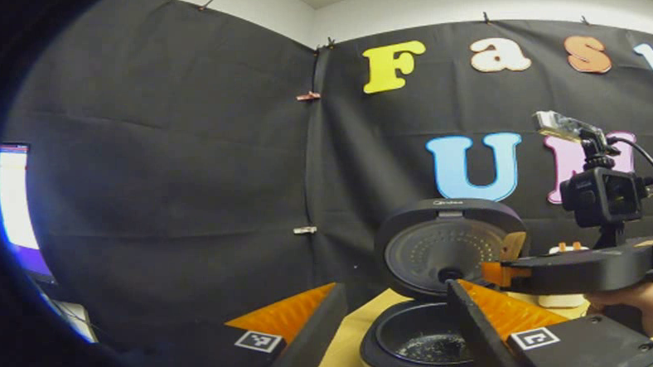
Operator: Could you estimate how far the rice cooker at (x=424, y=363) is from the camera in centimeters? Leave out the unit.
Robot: 25.1
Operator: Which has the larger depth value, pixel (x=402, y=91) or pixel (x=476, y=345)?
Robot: pixel (x=402, y=91)
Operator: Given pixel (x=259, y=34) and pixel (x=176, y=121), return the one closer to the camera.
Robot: pixel (x=176, y=121)
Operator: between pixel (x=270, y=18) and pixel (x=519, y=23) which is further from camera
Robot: pixel (x=270, y=18)
